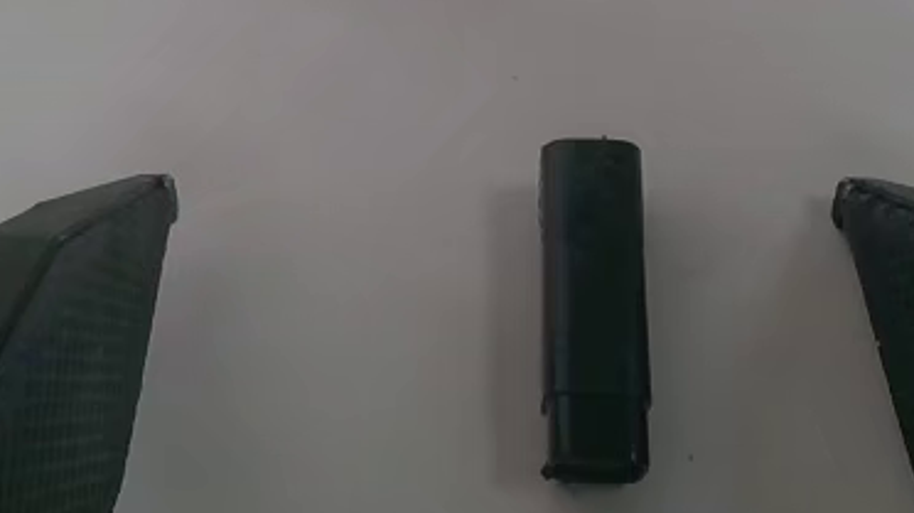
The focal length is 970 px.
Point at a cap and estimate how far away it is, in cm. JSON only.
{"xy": [593, 305], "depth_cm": 9.3}
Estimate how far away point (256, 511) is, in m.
0.093
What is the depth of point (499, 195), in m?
0.111
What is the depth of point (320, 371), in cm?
10.1
